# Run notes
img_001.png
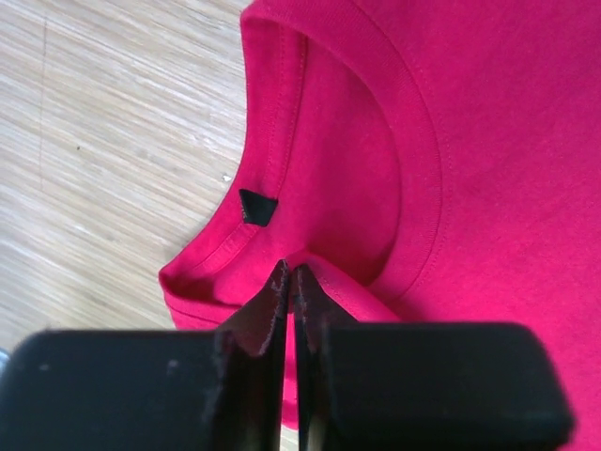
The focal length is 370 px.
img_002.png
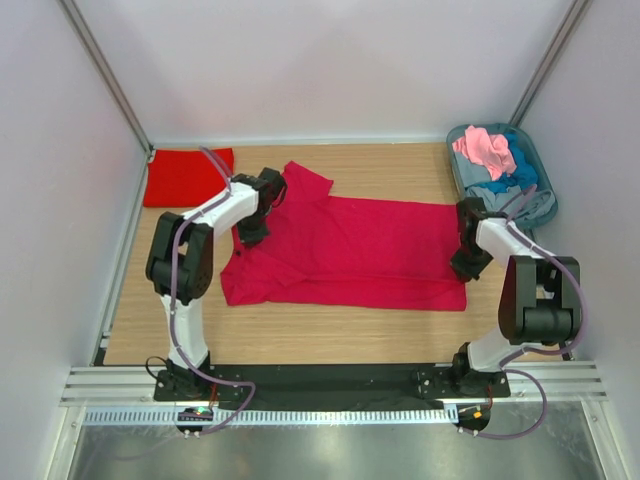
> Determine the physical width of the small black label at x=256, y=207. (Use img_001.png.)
0.6 inches
